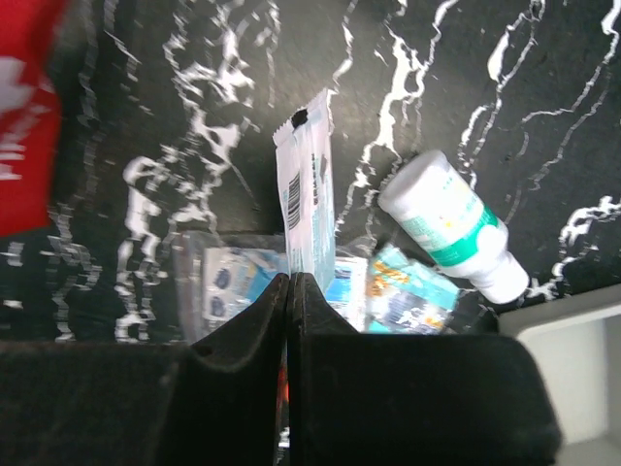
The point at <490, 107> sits 9.3 inches from the camera.
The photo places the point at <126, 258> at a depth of 9.6 inches.
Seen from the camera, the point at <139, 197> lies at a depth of 9.2 inches.
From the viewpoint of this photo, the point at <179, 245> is 9.6 inches away.
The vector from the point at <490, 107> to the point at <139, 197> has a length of 8.8 inches.
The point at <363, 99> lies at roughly 9.0 inches from the camera.
